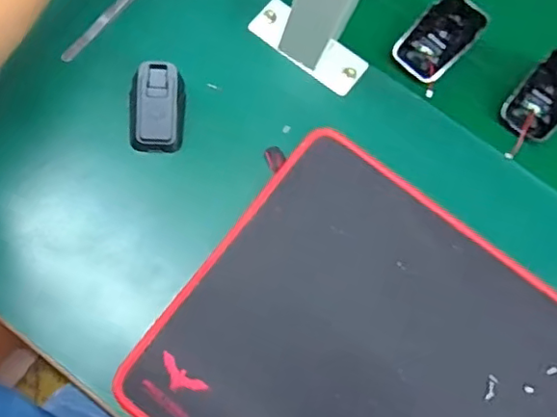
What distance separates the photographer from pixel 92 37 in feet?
1.550

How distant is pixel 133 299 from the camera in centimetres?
42.8

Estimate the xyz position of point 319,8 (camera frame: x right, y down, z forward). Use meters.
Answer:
(0.026, -0.140, 0.417)

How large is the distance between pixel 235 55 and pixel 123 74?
0.097 meters

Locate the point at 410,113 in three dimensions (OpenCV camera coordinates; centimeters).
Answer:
(10.5, -7.9, 50.8)

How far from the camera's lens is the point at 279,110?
0.503 meters

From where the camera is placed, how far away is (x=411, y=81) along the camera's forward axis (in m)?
0.512

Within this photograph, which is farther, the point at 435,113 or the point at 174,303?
the point at 435,113

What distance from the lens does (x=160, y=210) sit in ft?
1.491

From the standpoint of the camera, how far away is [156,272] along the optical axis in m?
0.436

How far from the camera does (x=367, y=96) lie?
19.98 inches

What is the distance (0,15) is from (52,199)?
0.470 feet

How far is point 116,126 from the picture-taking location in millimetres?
461

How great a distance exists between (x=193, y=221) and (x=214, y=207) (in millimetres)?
21

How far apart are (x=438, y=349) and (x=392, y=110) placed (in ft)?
0.638

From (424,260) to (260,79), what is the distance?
199 millimetres

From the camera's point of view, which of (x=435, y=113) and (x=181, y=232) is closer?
(x=181, y=232)

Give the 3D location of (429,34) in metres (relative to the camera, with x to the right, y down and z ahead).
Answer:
(0.123, -0.148, 0.523)

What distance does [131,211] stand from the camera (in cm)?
44.9

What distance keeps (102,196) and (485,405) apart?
32.4 cm
